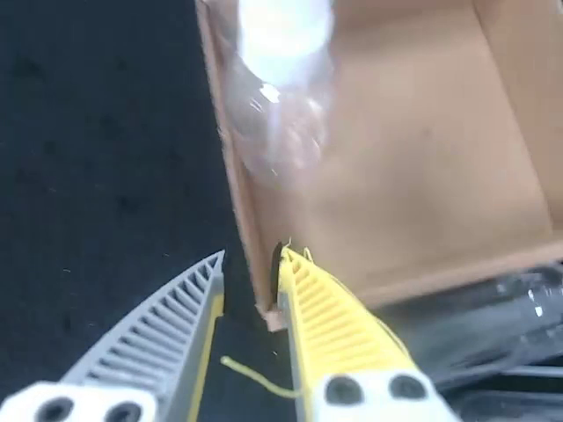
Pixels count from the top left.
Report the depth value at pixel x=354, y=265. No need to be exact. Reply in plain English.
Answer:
From where the picture was taken, pixel x=354, y=265 is about 0.21 meters away.
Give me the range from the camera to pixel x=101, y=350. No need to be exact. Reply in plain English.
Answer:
Measured from the camera, pixel x=101, y=350 is 0.09 meters away.
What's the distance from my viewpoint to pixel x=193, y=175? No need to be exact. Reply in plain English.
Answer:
The camera sees pixel x=193, y=175 at a depth of 0.23 meters.
